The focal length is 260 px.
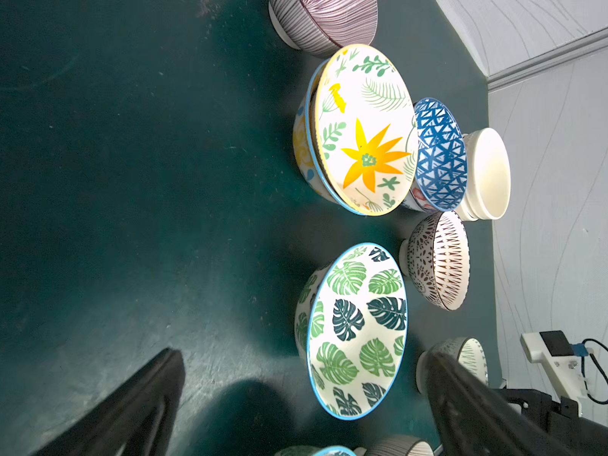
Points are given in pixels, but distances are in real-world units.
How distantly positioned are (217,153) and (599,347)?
0.767 meters

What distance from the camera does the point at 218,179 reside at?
0.591 ft

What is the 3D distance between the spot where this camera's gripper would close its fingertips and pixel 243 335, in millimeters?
106

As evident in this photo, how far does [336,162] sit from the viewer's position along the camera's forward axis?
0.743 feet

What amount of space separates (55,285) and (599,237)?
0.816 m

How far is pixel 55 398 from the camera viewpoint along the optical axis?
12.6 centimetres

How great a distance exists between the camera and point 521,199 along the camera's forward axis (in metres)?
0.599

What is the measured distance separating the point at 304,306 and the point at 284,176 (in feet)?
0.332

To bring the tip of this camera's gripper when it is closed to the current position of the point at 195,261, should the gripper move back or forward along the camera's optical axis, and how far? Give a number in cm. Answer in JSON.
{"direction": "forward", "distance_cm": 7.2}

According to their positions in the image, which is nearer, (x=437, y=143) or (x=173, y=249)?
(x=173, y=249)

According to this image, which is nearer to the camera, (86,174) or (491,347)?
(86,174)

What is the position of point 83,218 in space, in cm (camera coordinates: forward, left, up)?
(13.4, 11.5, 0.5)

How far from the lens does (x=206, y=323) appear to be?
0.172 metres

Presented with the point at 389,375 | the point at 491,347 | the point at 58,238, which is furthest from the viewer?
the point at 491,347

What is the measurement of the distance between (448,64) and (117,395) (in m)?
0.627

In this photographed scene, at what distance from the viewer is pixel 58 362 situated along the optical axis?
126 mm

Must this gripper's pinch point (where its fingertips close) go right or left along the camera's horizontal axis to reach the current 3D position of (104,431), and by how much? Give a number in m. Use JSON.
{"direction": "left", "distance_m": 0.049}

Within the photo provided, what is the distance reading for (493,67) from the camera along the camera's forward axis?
635mm

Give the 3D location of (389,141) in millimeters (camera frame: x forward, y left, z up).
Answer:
(234, -79, 75)

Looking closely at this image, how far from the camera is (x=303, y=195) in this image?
0.230 m

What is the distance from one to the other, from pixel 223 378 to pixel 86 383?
0.247 ft

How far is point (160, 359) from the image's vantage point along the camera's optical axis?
0.285ft

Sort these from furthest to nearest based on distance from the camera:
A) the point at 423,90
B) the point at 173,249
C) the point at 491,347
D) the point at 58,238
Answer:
the point at 491,347 → the point at 423,90 → the point at 173,249 → the point at 58,238

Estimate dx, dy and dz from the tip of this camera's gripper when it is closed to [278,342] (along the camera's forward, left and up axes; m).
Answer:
(0.112, 0.022, -0.038)

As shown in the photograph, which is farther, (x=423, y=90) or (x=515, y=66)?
(x=515, y=66)

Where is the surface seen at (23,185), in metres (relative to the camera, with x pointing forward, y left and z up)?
(0.120, 0.132, 0.019)

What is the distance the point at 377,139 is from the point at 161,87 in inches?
6.96
